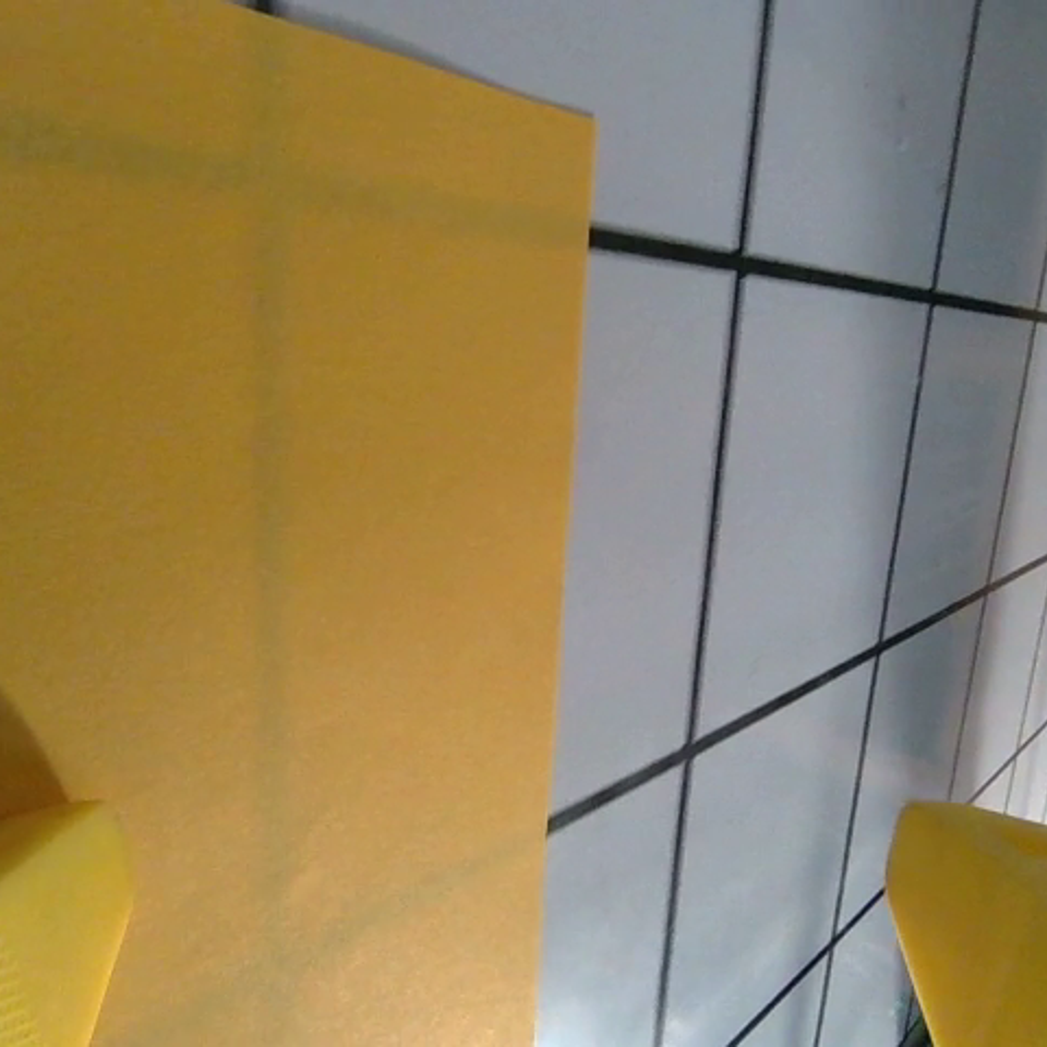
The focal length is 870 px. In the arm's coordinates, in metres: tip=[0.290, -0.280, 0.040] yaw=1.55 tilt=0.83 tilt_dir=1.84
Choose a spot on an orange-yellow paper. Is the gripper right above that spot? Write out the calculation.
Orange-yellow paper: pixel (193, 293)
Going straight down, the gripper lands at: (331, 744)
Offset right in the picture ≈ -0.015 m
Offset up in the picture ≈ 0.058 m
Picture right, in the arm's axes = (cos(yaw), sin(yaw)) = (cos(1.55), sin(1.55)) = (0.021, 1.000)
Picture up, in the arm's axes = (-sin(yaw), cos(yaw)) = (-1.000, 0.021)
Move = offset right × picture right + offset up × picture up = -0.015 × (0.021, 1.000) + 0.058 × (-1.000, 0.021) = (-0.058, -0.014) m
Target = tip + move = (0.290, -0.280) + (-0.058, -0.014) = (0.232, -0.294) m
Distance to move = √((-0.058)² + (-0.014)²) = 0.060 m
Lined up (within 0.02 m)? 0.060 ≥ 0.02, so no
